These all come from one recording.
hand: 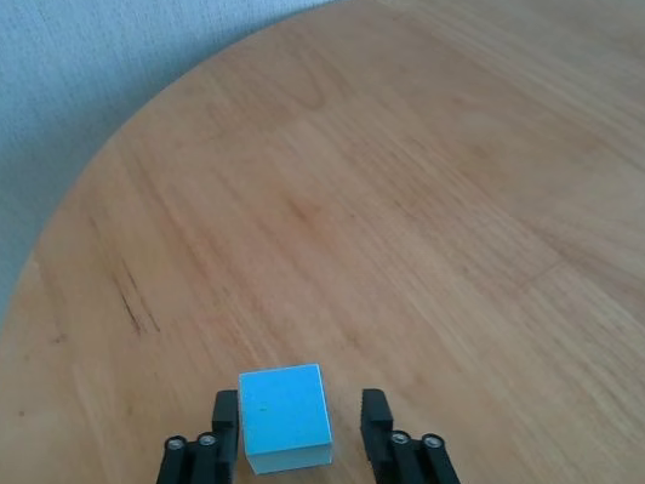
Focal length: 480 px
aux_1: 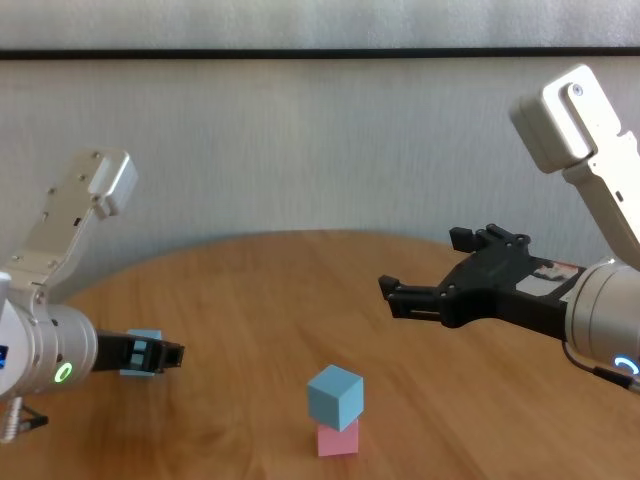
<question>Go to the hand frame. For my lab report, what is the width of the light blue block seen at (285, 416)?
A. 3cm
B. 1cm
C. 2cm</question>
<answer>A</answer>
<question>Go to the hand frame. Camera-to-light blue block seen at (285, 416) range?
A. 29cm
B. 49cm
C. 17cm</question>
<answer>C</answer>
